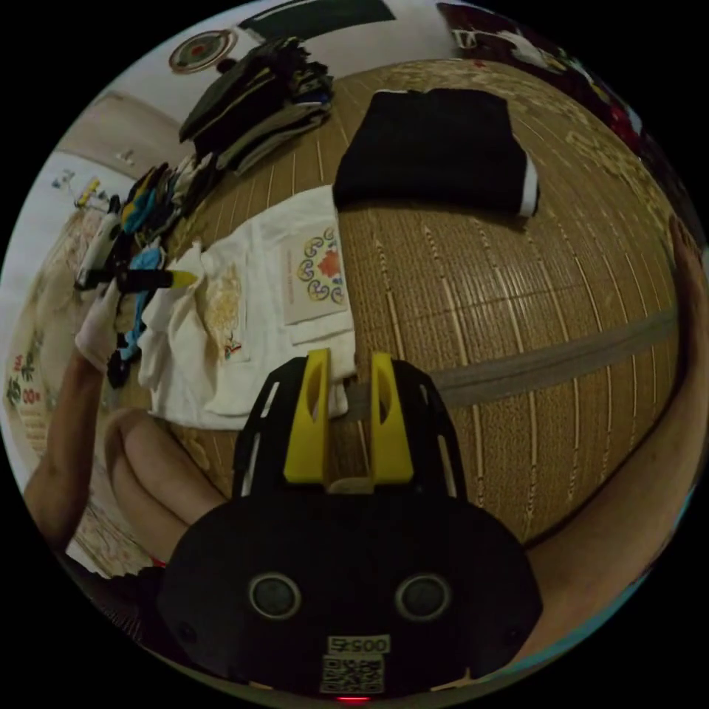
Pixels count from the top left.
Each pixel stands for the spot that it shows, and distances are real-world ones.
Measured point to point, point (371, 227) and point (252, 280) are 7 in apart.
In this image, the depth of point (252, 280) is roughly 11 in.
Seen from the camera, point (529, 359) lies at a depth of 6 in.
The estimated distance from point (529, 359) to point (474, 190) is 8 in.
